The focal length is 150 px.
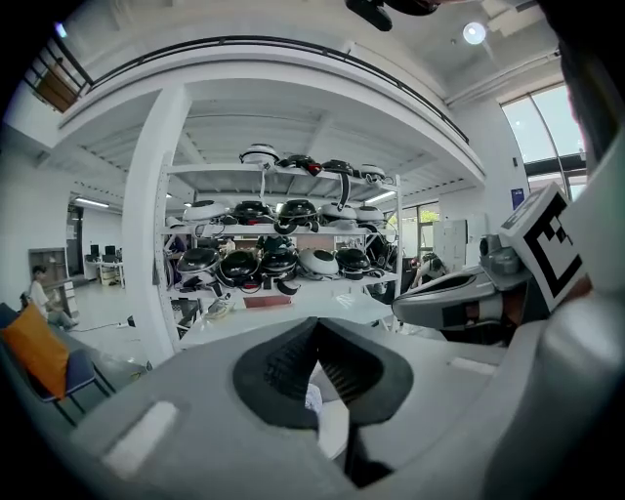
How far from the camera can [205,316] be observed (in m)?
1.17

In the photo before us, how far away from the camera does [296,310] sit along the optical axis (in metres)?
1.44

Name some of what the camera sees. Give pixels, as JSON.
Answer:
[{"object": "cloth", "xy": [312, 398]}]

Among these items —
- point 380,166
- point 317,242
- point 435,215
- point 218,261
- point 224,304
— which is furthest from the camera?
point 317,242

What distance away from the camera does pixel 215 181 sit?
3.299 feet

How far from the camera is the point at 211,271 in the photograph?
3.050ft

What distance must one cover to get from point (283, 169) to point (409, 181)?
337.9 cm

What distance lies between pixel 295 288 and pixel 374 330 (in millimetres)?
870

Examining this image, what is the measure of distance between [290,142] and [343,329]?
2488 mm

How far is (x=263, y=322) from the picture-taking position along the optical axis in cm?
118.9

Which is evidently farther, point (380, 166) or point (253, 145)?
point (380, 166)

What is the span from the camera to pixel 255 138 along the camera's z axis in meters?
1.76

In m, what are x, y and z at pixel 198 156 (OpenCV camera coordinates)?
(-1.941, -1.541, 1.878)

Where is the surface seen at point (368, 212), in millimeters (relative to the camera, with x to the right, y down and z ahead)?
(470, -309, 1215)

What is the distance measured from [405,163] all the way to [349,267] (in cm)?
244.9

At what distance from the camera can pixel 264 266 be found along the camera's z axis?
43.05 inches

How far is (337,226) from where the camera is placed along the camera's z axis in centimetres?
104.2

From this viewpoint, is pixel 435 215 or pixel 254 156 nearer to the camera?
pixel 254 156
